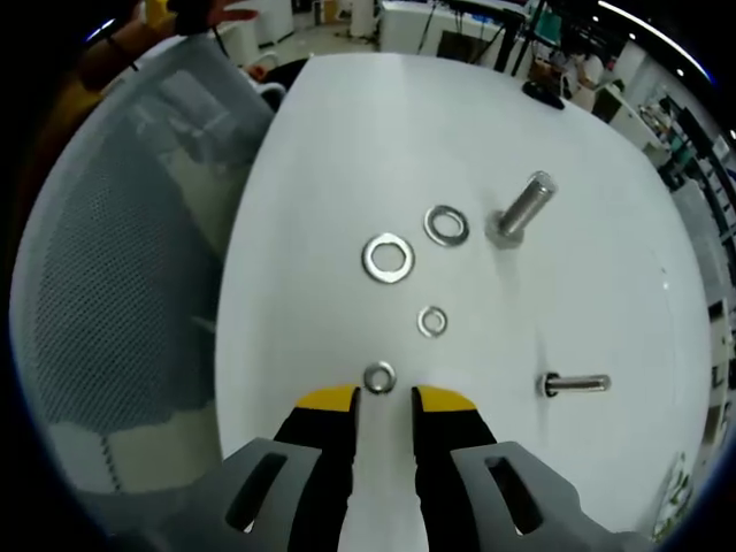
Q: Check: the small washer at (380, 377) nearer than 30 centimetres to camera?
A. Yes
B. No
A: A.
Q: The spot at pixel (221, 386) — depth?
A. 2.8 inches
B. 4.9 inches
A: B.
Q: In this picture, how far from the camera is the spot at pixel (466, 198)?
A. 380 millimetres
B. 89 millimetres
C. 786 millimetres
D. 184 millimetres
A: D.
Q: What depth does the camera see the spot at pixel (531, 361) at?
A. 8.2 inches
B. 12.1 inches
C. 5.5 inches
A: C.
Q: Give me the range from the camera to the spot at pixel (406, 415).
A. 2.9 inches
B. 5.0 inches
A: B.
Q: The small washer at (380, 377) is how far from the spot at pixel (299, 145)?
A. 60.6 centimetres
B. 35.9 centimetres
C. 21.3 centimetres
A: C.
